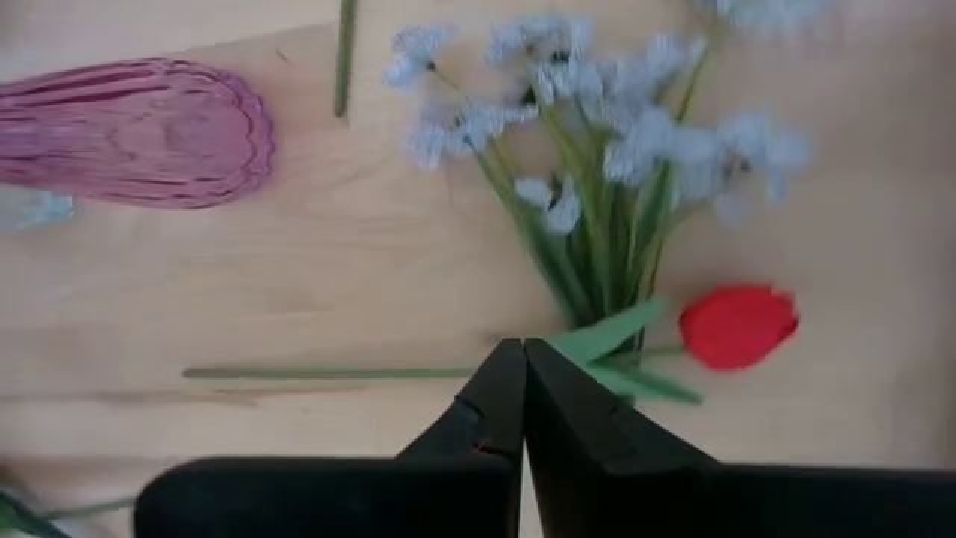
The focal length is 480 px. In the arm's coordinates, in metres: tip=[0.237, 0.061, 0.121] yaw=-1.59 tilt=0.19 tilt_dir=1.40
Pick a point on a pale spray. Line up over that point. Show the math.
Pale spray: at (599, 103)
Spot straight below the gripper: (553, 227)
Error right in the picture ≈ 0.017 m
Error up in the picture ≈ 0.054 m
Picture right, in the arm's axes = (cos(yaw), sin(yaw)) = (cos(-1.59), sin(-1.59)) = (-0.019, -1.000)
Picture up, in the arm's axes = (-sin(yaw), cos(yaw)) = (1.000, -0.019)
Move = error right × picture right + error up × picture up = 0.017 × (-0.019, -1.000) + 0.054 × (1.000, -0.019) = (0.054, -0.018) m
Goal = tip + move = (0.237, 0.061) + (0.054, -0.018) = (0.291, 0.043) m
Distance to move = √(0.054² + (-0.018)²) = 0.057 m
Lined up before moving (within 0.02 m)? 0.057 ≥ 0.02, so no
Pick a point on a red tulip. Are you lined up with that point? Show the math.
Red tulip: at (741, 325)
Spot straight below the gripper: (553, 227)
Error right in the picture ≈ 0.084 m
Error up in the picture ≈ -0.034 m
Picture right, in the arm's axes = (cos(yaw), sin(yaw)) = (cos(-1.59), sin(-1.59)) = (-0.019, -1.000)
Picture up, in the arm's axes = (-sin(yaw), cos(yaw)) = (1.000, -0.019)
Move = error right × picture right + error up × picture up = 0.084 × (-0.019, -1.000) + (-0.034) × (1.000, -0.019) = (-0.036, -0.083) m
Goal = tip + move = (0.237, 0.061) + (-0.036, -0.083) = (0.201, -0.022) m
Distance to move = √((-0.036)² + (-0.083)²) = 0.090 m
Lined up (within 0.02 m)? 0.090 ≥ 0.02, so no
